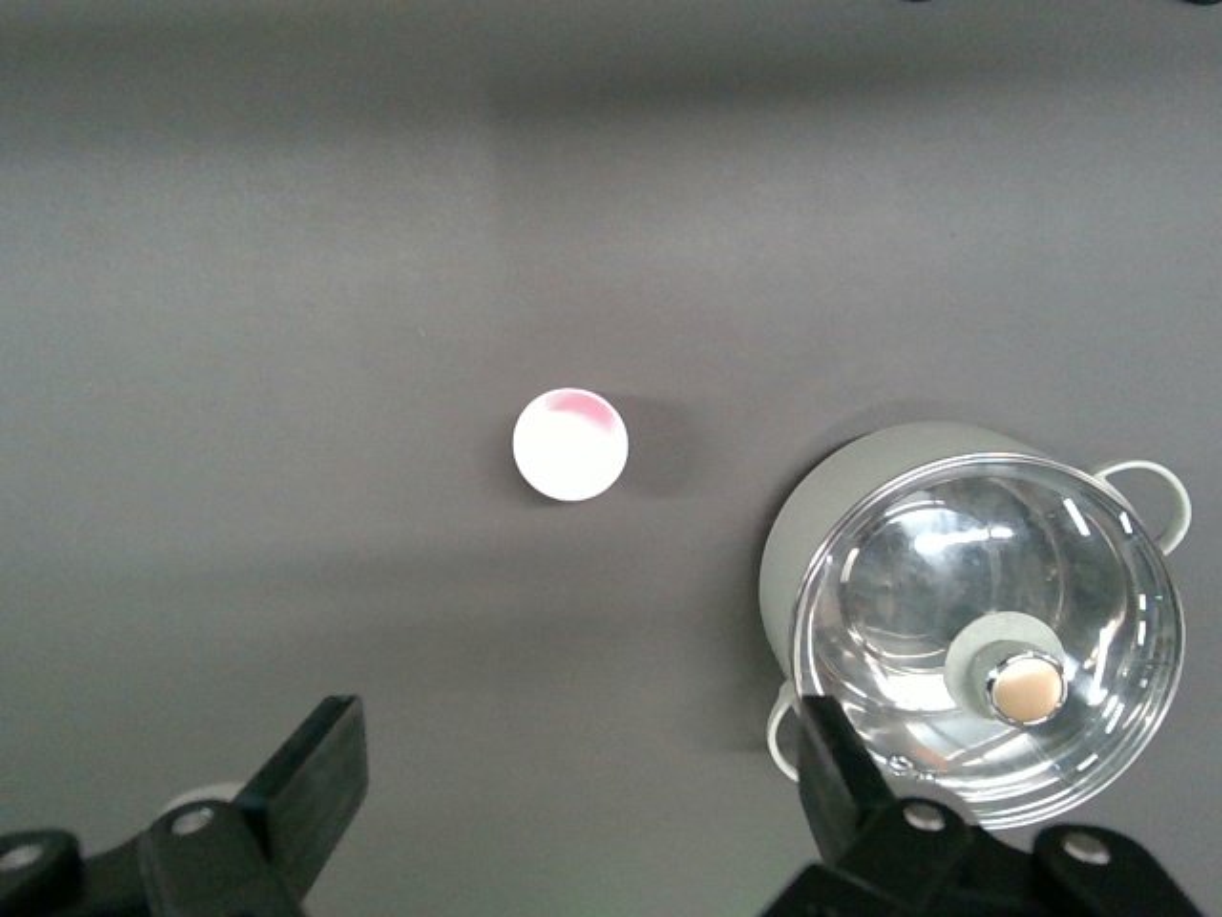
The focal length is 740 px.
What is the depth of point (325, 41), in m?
0.532
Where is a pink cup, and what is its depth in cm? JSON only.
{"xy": [569, 446], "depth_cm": 53.0}
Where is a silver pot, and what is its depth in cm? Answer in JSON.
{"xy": [812, 518], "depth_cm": 49.7}
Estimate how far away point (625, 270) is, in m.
0.554
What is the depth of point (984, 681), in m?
0.418
